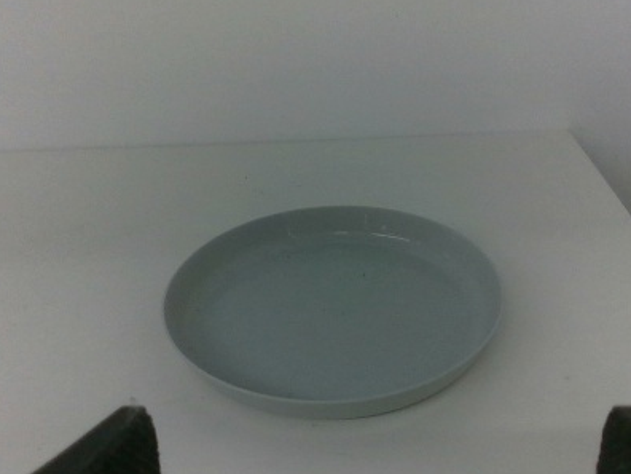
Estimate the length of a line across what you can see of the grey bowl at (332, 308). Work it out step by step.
Real size: about 17.9 cm
Edge pixels: (164, 312), (499, 312)
Size in the image = 499 - 164 = 335 px
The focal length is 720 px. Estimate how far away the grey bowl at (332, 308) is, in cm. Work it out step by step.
Depth = focal length * real size / size in the image = 720 * 17.9 / 335 = 38.5 cm
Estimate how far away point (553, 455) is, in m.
0.319
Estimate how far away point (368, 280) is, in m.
0.429
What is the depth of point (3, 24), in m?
0.568
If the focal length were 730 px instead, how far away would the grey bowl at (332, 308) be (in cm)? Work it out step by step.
Depth = focal length * real size / size in the image = 730 * 17.9 / 335 = 39.0 cm
